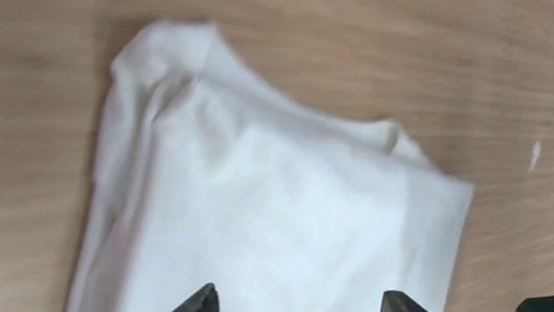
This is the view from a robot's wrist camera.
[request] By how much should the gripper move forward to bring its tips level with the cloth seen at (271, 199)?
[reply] 9 centimeters
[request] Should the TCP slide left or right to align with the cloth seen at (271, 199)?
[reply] left
